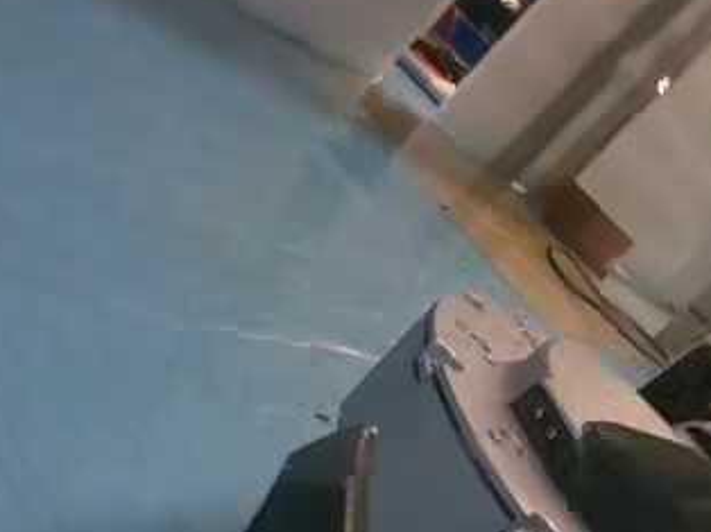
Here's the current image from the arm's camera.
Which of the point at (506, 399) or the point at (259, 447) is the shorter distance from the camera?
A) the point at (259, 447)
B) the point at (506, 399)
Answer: B)
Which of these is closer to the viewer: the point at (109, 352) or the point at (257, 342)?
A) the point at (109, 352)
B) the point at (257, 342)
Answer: A)
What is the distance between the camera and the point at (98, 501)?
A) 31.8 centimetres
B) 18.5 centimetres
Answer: B)
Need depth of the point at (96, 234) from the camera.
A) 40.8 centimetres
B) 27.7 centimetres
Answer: B)
